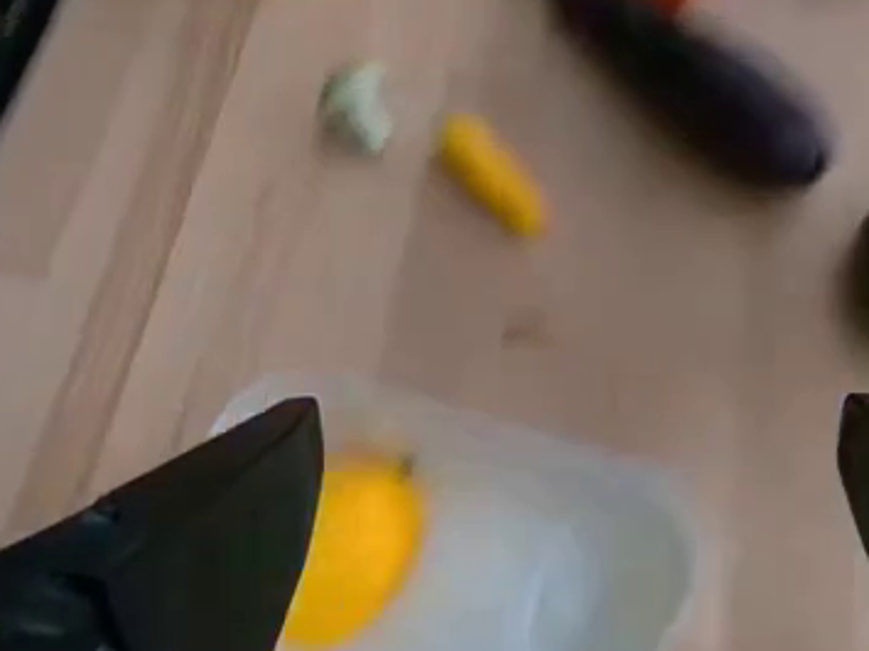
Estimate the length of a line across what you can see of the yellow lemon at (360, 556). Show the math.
Actual size ≈ 5.8 cm
Endpoints: (337, 646), (386, 456)
Apparent size = √((386 - 337)² + (646 - 456)²) = 196 px
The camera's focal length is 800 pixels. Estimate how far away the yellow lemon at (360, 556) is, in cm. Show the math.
Depth = focal length × actual size / apparent size = 800 × 5.8 / 196 = 23.7 cm
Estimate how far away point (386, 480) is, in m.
0.249
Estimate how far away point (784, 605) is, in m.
0.284
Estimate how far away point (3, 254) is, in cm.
32.6
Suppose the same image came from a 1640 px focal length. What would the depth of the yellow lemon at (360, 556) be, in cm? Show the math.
Depth = focal length × actual size / apparent size = 1640 × 5.8 / 196 = 48.5 cm
